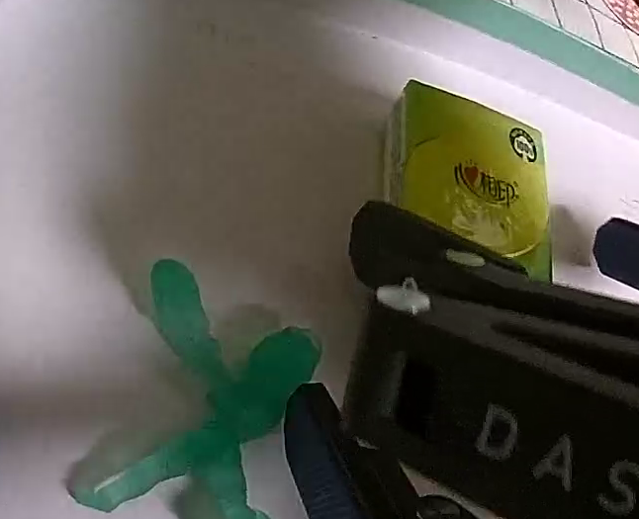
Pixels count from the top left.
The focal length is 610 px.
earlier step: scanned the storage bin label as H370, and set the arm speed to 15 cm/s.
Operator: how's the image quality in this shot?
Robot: it's a bit soft and grainy, with dim, uneven lighting and shadows on the white surface.
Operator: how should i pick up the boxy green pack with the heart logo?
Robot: grip it gently by its sides so you don't squash it.
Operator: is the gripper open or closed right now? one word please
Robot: open
Operator: Looking at this photo, what's the depth of the spot at (50, 234) in millimetres? Number only.
Robot: 136
Operator: Where along the depth axis is the green tissue pack seen at (475, 164), counting from the camera in millimetres? Number only.
Robot: 162
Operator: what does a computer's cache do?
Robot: it keeps often-used data close at hand so the computer can get to it faster.
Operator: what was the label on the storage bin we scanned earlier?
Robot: the storage bin label was H370.
